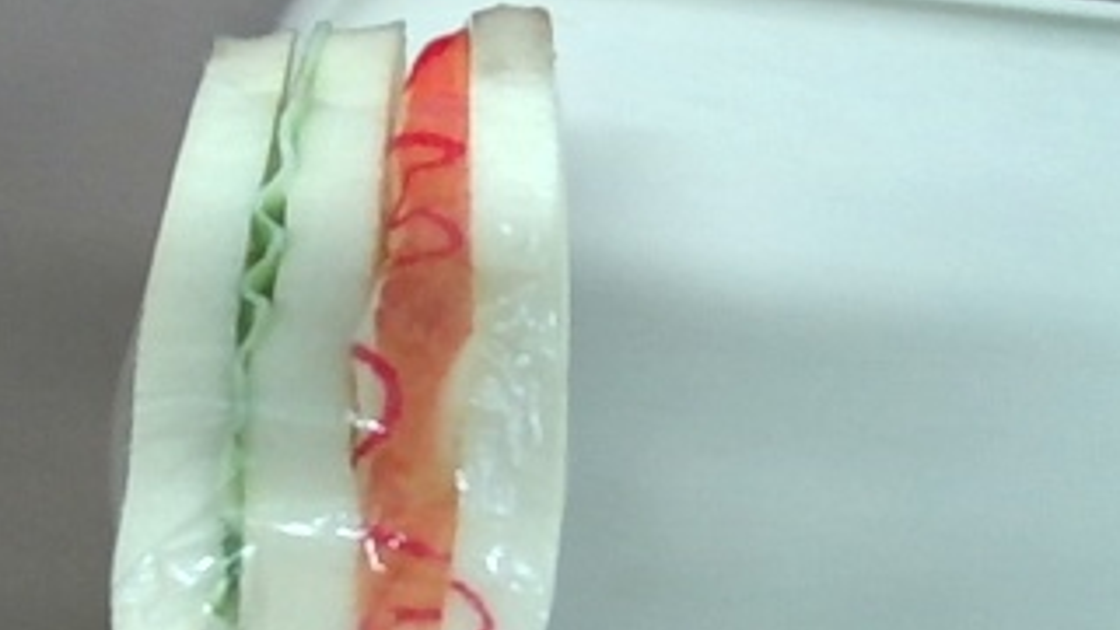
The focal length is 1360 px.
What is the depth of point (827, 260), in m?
0.28
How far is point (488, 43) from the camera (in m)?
0.17
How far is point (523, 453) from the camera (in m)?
0.13
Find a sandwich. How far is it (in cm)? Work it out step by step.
Pixel: (341, 488)
Endpoints: (112, 603), (546, 618)
Size in pixels = sqrt((546 - 112)^2 + (618 - 603)^2) = 434 px
True size ≈ 4.2 cm
Distance = focal length * true size / size in pixels = 1360 * 4.2 / 434 = 13.2 cm
